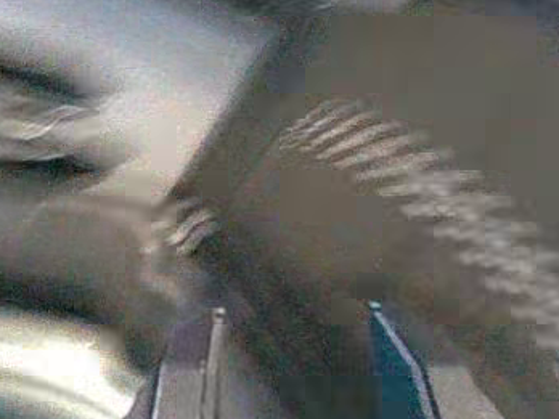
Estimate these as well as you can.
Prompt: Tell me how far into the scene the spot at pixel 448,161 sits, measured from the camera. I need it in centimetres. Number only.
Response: 35.7

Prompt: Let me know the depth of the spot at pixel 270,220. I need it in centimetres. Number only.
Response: 46.8

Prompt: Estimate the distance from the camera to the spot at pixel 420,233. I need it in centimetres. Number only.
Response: 36.6

